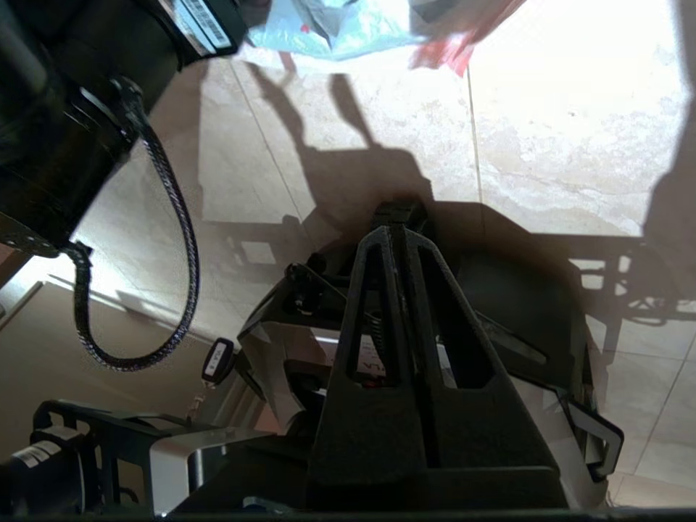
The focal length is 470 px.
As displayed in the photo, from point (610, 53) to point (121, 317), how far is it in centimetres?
136.1

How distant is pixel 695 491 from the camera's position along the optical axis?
106.8 cm

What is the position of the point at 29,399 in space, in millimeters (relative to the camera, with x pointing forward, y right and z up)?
(1201, -810, -351)

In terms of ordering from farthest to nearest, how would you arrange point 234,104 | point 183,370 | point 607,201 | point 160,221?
1. point 183,370
2. point 160,221
3. point 234,104
4. point 607,201

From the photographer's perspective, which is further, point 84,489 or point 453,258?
point 453,258

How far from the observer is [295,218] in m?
0.81

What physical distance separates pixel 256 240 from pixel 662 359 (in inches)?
29.31

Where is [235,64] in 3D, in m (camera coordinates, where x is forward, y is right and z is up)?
(0.613, -0.146, 0.257)

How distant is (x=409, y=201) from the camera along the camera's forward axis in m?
0.66

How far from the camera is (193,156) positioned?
2.567 ft

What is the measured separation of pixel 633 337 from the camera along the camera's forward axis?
746 millimetres

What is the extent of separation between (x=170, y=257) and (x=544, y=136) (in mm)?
843

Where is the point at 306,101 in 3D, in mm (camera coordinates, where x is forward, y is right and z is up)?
(619, -55, 211)

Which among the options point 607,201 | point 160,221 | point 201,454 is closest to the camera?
point 201,454

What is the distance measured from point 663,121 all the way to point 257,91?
1.597 feet

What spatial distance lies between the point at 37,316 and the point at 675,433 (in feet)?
5.28

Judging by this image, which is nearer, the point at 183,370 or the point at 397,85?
the point at 397,85

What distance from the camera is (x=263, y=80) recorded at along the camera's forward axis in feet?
2.03

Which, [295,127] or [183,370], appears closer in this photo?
[295,127]

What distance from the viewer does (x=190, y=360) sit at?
1.33 m

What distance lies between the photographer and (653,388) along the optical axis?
82.7 centimetres

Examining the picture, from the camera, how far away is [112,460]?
1.851 ft

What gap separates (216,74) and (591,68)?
18.17 inches
